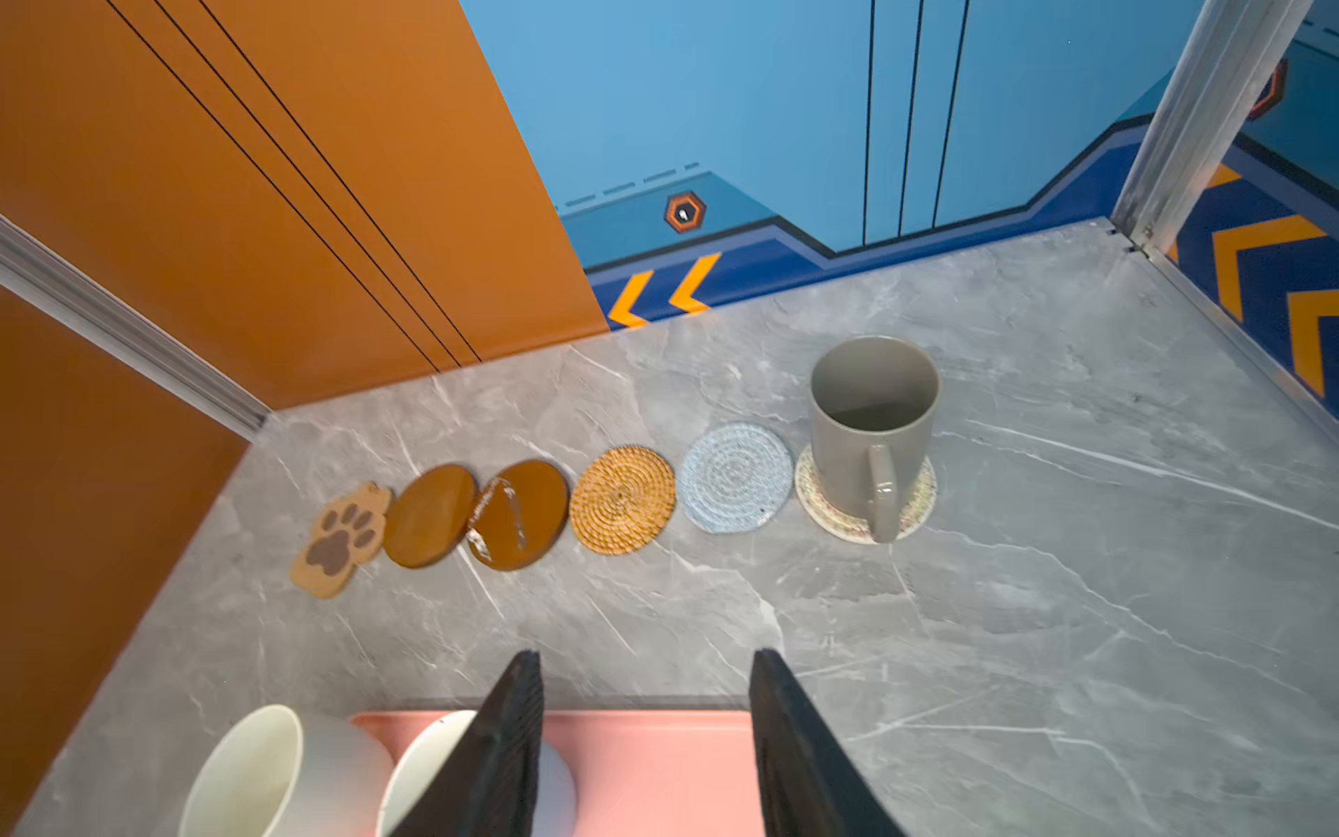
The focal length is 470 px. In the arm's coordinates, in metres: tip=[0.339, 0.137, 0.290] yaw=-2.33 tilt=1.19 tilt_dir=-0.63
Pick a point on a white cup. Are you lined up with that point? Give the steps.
White cup: at (300, 759)
Going straight down, the gripper lands at: (786, 778)
Error right in the picture ≈ -0.282 m
Error up in the picture ≈ 0.010 m
Picture right, in the arm's axes = (cos(yaw), sin(yaw)) = (cos(-2.33), sin(-2.33)) = (-0.688, -0.725)
Picture up, in the arm's axes = (-sin(yaw), cos(yaw)) = (0.725, -0.688)
Move = error right × picture right + error up × picture up = -0.282 × (-0.688, -0.725) + 0.010 × (0.725, -0.688) = (0.201, 0.198) m
Target = tip + move = (0.339, 0.137) + (0.201, 0.198) = (0.540, 0.335) m
Length of the move = √(0.201² + 0.198²) = 0.282 m
Lined up (within 0.02 m)? 0.282 ≥ 0.02, so no
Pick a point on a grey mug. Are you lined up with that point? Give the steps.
Grey mug: at (876, 381)
Going straight down, the gripper lands at: (786, 778)
Error right in the picture ≈ 0.112 m
Error up in the picture ≈ 0.207 m
Picture right, in the arm's axes = (cos(yaw), sin(yaw)) = (cos(-2.33), sin(-2.33)) = (-0.688, -0.725)
Picture up, in the arm's axes = (-sin(yaw), cos(yaw)) = (0.725, -0.688)
Move = error right × picture right + error up × picture up = 0.112 × (-0.688, -0.725) + 0.207 × (0.725, -0.688) = (0.073, -0.224) m
Target = tip + move = (0.339, 0.137) + (0.073, -0.224) = (0.412, -0.087) m
Length of the move = √(0.073² + (-0.224)²) = 0.236 m
Lined up (within 0.02 m)? 0.236 ≥ 0.02, so no
